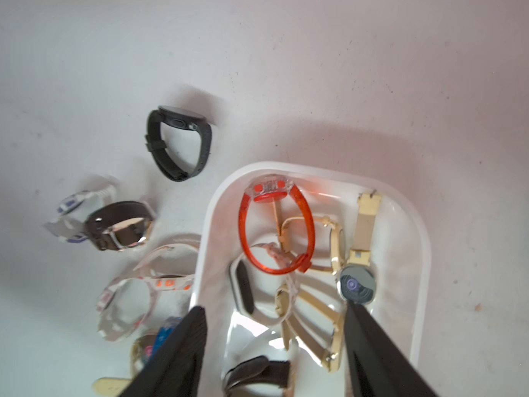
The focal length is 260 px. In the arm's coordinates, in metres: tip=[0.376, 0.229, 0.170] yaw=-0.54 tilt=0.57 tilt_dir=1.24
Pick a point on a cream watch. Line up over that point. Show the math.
Cream watch: pixel (336, 239)
Where the gripper would land: (302, 244)
Gap right in the picture ≈ 0.030 m
Gap up in the picture ≈ 0.010 m
Picture right, in the arm's axes = (cos(yaw), sin(yaw)) = (cos(-0.54), sin(-0.54)) = (0.858, -0.514)
Picture up, in the arm's axes = (-sin(yaw), cos(yaw)) = (0.514, 0.858)
Move = gap right * picture right + gap up * picture up = 0.030 * (0.858, -0.514) + 0.010 * (0.514, 0.858) = (0.031, -0.007) m
New position = tip + move = (0.376, 0.229) + (0.031, -0.007) = (0.407, 0.222) m
Length of the move = sqrt(0.031^2 + (-0.007)^2) = 0.032 m
Lined up before the move (within 0.02 m)? 0.032 >= 0.02, so no
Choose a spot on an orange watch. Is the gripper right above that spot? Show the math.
Orange watch: pixel (269, 187)
Where the gripper would land: (302, 244)
Gap right in the picture ≈ -0.025 m
Gap up in the picture ≈ 0.050 m
Picture right, in the arm's axes = (cos(yaw), sin(yaw)) = (cos(-0.54), sin(-0.54)) = (0.858, -0.514)
Picture up, in the arm's axes = (-sin(yaw), cos(yaw)) = (0.514, 0.858)
Move = gap right * picture right + gap up * picture up = -0.025 * (0.858, -0.514) + 0.050 * (0.514, 0.858) = (0.004, 0.056) m
New position = tip + move = (0.376, 0.229) + (0.004, 0.056) = (0.380, 0.285) m
Length of the move = sqrt(0.004^2 + 0.056^2) = 0.056 m
Lined up (within 0.02 m)? 0.056 >= 0.02, so no
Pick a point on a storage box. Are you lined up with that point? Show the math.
Storage box: pixel (422, 246)
Where the gripper would land: (302, 244)
Gap right in the picture ≈ 0.085 m
Gap up in the picture ≈ 0.011 m
Picture right, in the arm's axes = (cos(yaw), sin(yaw)) = (cos(-0.54), sin(-0.54)) = (0.858, -0.514)
Picture up, in the arm's axes = (-sin(yaw), cos(yaw)) = (0.514, 0.858)
Move = gap right * picture right + gap up * picture up = 0.085 * (0.858, -0.514) + 0.011 * (0.514, 0.858) = (0.079, -0.034) m
New position = tip + move = (0.376, 0.229) + (0.079, -0.034) = (0.455, 0.195) m
Length of the move = sqrt(0.079^2 + (-0.034)^2) = 0.086 m
Lined up (within 0.02 m)? 0.086 >= 0.02, so no
